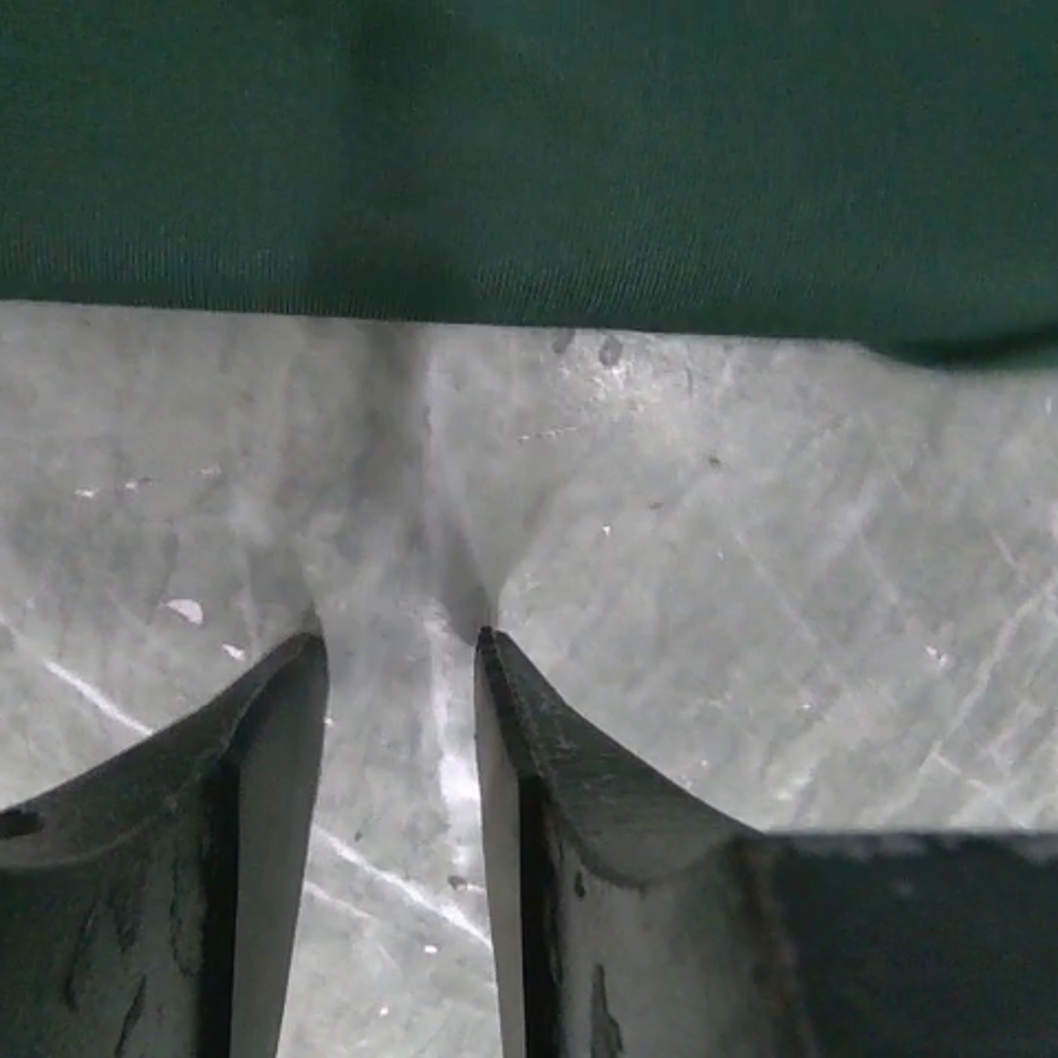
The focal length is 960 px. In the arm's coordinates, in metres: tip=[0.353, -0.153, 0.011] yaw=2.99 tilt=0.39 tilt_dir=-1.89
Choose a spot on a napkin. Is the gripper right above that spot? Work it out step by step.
Napkin: pixel (492, 155)
Where the gripper would land: (392, 637)
Offset right in the image ≈ 0.013 m
Offset up in the image ≈ 0.073 m
Image right, in the arm's axes = (cos(yaw), sin(yaw)) = (cos(2.99), sin(2.99)) = (-0.989, 0.151)
Image up, in the arm's axes = (-sin(yaw), cos(yaw)) = (-0.151, -0.989)
Move = offset right × image right + offset up × image up = 0.013 × (-0.989, 0.151) + 0.073 × (-0.151, -0.989) = (-0.024, -0.070) m
Goal = tip + move = (0.353, -0.153) + (-0.024, -0.070) = (0.329, -0.223) m
Distance to move = √((-0.024)² + (-0.070)²) = 0.074 m
Lined up (within 0.02 m)? 0.074 ≥ 0.02, so no
